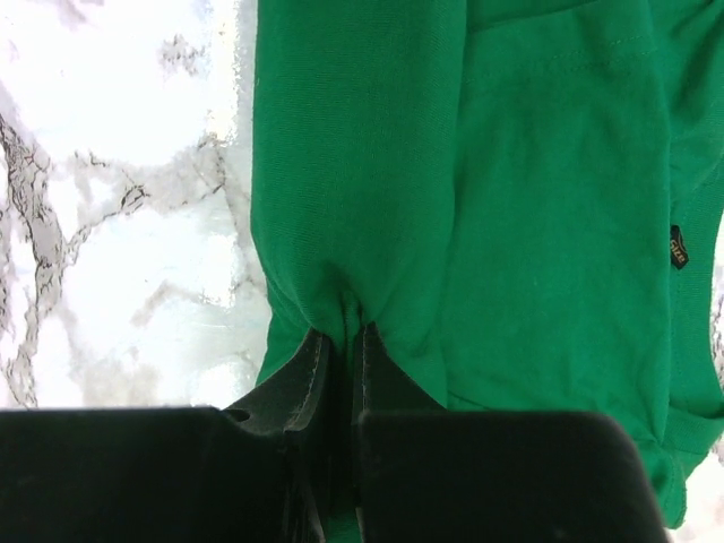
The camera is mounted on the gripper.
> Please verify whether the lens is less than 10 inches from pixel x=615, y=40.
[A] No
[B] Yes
[B] Yes
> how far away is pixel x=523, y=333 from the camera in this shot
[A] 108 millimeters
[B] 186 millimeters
[B] 186 millimeters
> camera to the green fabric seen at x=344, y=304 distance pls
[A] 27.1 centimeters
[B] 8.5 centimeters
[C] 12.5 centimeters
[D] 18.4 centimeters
[C] 12.5 centimeters
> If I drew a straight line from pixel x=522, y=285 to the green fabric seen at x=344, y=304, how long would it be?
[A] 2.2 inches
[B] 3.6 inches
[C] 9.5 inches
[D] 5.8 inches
[B] 3.6 inches
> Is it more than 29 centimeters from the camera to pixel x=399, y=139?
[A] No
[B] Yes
[A] No
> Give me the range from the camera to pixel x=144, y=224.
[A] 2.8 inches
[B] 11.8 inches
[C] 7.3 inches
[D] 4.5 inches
[C] 7.3 inches
